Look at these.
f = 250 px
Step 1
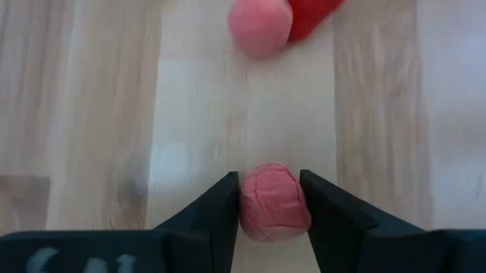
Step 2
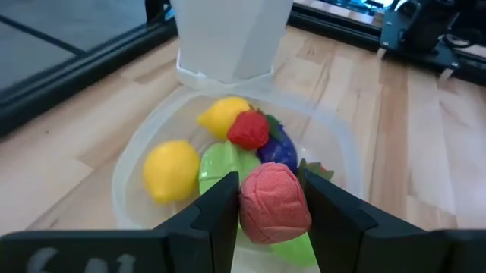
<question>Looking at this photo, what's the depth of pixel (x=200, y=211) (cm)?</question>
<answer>~6.8 cm.</answer>
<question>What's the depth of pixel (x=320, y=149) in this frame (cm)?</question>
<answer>~25.3 cm.</answer>
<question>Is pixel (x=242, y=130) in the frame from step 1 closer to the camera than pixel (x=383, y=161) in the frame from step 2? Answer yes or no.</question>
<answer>Yes.</answer>
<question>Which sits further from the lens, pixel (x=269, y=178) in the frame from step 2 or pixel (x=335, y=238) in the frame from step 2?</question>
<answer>Pixel (x=269, y=178) in the frame from step 2.</answer>
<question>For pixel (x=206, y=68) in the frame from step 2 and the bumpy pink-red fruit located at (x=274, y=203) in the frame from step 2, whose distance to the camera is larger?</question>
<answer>Pixel (x=206, y=68) in the frame from step 2.</answer>
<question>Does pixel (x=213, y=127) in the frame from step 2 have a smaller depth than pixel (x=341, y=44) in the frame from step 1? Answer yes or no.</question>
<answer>No.</answer>
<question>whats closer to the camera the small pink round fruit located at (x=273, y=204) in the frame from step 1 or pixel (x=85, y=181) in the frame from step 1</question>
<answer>The small pink round fruit located at (x=273, y=204) in the frame from step 1.</answer>
